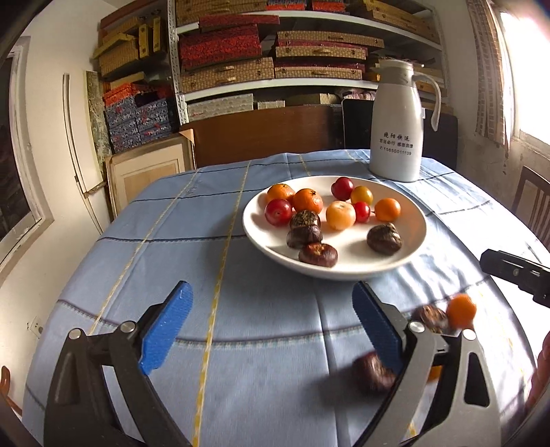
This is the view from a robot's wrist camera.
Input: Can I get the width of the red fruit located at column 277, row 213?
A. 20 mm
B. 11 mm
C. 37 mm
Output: C.
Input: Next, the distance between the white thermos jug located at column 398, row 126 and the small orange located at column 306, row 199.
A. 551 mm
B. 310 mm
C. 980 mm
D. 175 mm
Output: B.
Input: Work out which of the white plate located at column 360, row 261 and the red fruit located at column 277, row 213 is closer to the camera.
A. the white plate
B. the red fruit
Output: A.
